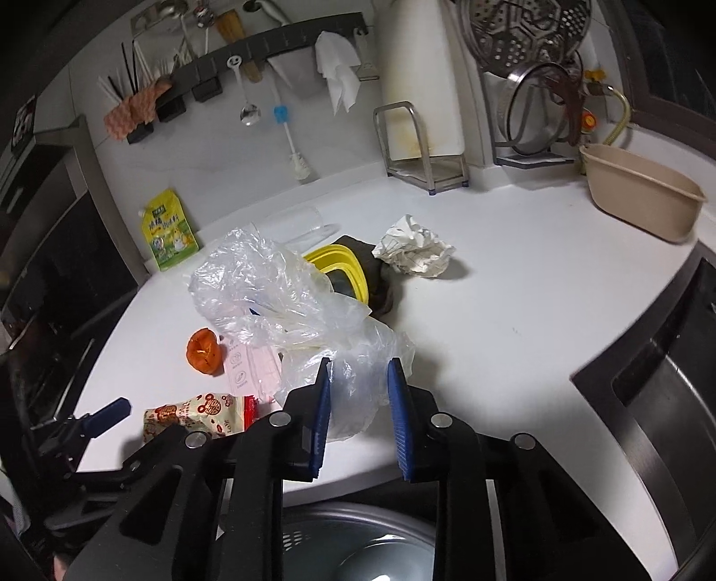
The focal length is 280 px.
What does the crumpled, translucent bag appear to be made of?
It appears to be made of plastic.

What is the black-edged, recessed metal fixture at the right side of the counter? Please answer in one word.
Sink

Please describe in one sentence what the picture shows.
The picture shows a kitchen counter holding discarded packaging and other items, with utensils hanging on the wall behind it and a gripper in the foreground.

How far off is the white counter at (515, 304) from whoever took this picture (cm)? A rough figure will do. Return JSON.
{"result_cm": 20}

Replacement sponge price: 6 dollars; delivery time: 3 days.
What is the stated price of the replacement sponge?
6 dollars

